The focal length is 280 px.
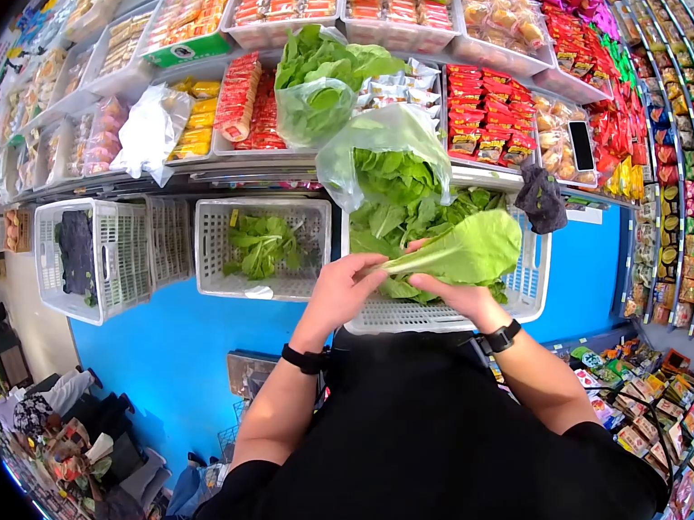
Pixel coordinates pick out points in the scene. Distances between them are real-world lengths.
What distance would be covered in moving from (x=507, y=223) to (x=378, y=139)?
300 mm

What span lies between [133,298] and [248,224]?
0.585 metres

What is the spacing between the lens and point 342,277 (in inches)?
16.21

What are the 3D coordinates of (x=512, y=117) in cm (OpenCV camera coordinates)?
(45.5, -39.6, 59.3)

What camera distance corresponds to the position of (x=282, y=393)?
374 mm

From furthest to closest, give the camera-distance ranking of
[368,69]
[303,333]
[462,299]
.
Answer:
[368,69]
[303,333]
[462,299]

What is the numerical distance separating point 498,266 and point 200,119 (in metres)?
0.819

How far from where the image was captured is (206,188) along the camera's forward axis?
117.3cm

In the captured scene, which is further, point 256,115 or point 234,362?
point 234,362

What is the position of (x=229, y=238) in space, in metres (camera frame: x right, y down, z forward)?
(-0.537, -0.092, 1.185)

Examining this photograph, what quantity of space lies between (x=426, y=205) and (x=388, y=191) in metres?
0.275

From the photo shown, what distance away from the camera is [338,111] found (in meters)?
0.490

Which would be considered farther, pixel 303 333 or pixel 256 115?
pixel 256 115

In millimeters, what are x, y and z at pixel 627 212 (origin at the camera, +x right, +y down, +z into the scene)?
(2416, -375, 1438)

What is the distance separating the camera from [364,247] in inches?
34.47

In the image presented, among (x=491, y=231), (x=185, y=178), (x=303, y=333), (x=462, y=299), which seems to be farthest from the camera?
(x=185, y=178)

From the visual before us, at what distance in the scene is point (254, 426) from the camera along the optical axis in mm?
357

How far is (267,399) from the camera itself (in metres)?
0.373

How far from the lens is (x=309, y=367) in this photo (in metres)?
0.400

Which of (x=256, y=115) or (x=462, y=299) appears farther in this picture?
(x=256, y=115)

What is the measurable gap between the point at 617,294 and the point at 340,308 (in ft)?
9.050

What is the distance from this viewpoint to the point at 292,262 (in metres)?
1.198

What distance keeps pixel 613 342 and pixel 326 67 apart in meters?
3.035
